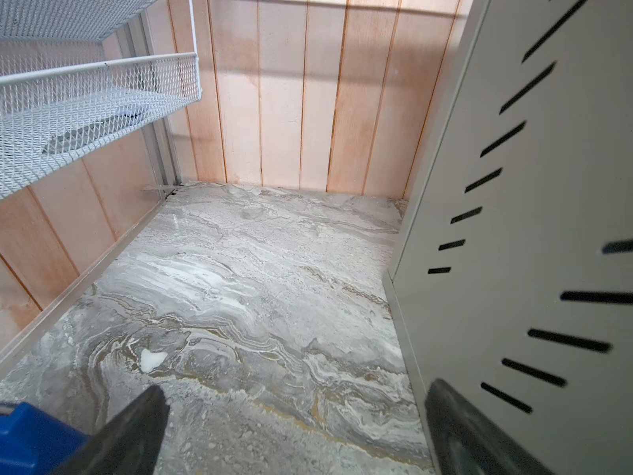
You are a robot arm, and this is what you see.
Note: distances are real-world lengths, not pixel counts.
The point at (155, 207) and the point at (470, 37) sit about 39.1 cm from each other.
The point at (470, 37) is at a depth of 17.3 cm.
The distance from the camera to the point at (315, 239) is 34.4 cm.
The photo places the point at (9, 237) at a depth of 23.6 cm.
The distance between the lens and the point at (155, 207) is 37.2 cm.
The camera's distance to the point at (217, 46) comes out to 38.2 cm.
